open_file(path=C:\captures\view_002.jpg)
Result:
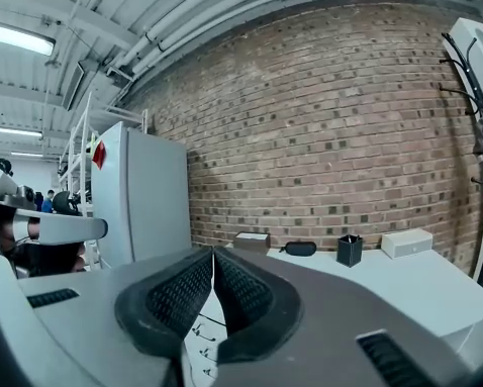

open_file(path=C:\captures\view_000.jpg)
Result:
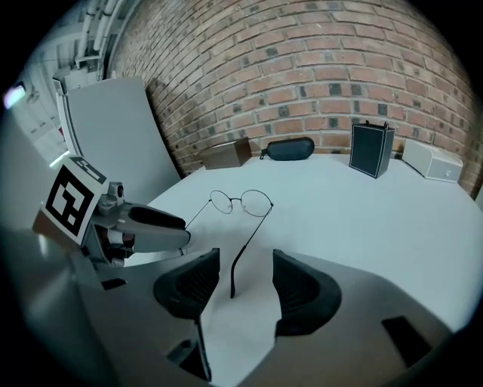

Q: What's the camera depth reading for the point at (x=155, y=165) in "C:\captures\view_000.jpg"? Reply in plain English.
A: Close to 24.5 inches.
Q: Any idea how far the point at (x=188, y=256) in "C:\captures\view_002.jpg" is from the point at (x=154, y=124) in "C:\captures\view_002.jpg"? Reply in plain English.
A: Approximately 65.8 inches.
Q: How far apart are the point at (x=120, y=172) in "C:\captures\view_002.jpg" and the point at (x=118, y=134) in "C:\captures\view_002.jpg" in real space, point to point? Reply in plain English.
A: 7.9 inches
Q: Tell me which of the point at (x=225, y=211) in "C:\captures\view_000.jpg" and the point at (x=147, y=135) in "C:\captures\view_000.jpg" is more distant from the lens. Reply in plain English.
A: I think the point at (x=147, y=135) in "C:\captures\view_000.jpg".
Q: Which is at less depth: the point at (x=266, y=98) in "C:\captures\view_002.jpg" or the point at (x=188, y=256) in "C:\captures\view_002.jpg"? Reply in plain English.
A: The point at (x=188, y=256) in "C:\captures\view_002.jpg" is the nearer one.
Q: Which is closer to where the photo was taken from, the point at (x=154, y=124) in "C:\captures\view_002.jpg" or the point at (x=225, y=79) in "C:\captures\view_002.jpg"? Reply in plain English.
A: The point at (x=225, y=79) in "C:\captures\view_002.jpg" is closer.
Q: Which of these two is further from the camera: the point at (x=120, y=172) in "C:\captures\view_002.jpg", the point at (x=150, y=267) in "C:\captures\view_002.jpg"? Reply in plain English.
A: I'd go with the point at (x=120, y=172) in "C:\captures\view_002.jpg".
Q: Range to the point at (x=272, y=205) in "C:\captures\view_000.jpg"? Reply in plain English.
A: 8.5 inches from the camera.
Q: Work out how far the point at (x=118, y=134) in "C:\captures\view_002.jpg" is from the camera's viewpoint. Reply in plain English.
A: Roughly 23.0 inches.
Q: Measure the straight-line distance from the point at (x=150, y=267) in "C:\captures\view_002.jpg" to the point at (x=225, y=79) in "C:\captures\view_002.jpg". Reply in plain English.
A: They're about 51.0 inches apart.
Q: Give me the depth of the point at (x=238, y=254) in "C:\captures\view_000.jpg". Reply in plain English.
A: About 5.9 inches from the camera.
